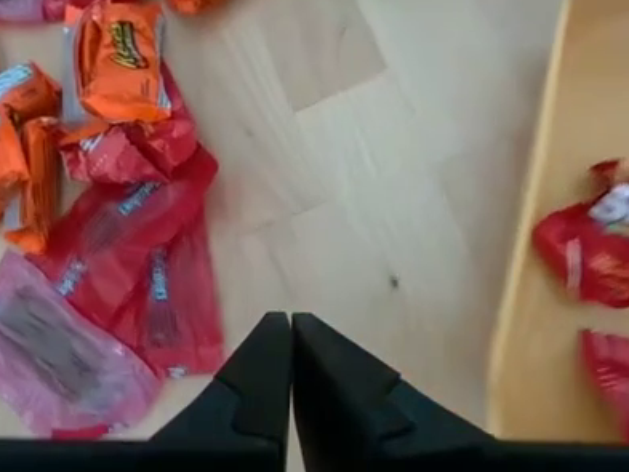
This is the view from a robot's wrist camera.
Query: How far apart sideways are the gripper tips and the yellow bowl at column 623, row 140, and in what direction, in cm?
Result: right: 14.3
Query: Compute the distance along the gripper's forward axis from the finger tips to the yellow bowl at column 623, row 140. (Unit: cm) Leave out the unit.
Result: 11.1
